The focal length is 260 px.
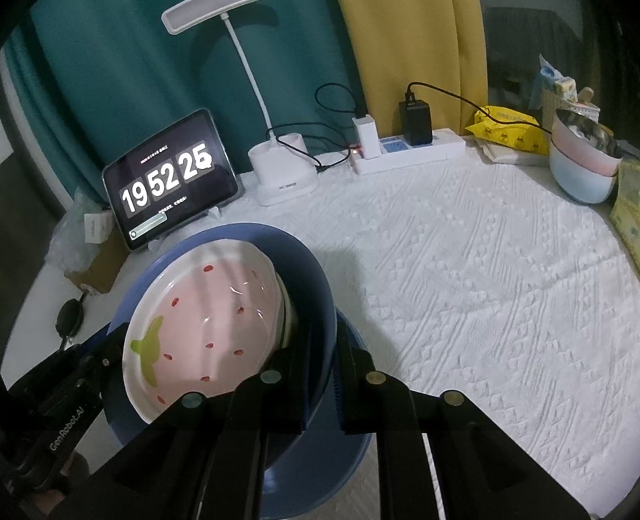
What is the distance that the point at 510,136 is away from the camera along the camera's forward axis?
0.28m

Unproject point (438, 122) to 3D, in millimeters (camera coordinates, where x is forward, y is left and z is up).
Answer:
(366, -207, 242)

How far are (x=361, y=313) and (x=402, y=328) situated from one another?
39mm

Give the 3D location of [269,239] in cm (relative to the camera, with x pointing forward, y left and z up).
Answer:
(16.1, 3.3, 1.3)

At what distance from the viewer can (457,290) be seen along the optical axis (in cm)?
20.7

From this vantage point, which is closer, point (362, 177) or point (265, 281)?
point (265, 281)

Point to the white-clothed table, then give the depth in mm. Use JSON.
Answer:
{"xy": [489, 280], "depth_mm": 202}

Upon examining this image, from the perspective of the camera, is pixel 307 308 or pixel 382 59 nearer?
pixel 307 308

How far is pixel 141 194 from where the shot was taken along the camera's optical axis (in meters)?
0.37

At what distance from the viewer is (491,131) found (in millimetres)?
293

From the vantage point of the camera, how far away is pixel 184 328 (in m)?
0.17

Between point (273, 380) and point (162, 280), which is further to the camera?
point (162, 280)

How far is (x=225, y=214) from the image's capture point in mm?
400

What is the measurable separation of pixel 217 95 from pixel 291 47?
0.15m

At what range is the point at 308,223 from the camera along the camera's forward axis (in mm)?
326

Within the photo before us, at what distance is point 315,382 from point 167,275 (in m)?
0.13

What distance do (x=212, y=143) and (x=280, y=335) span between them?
390 millimetres

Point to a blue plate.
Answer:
[315, 487]

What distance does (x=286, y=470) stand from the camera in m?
0.12
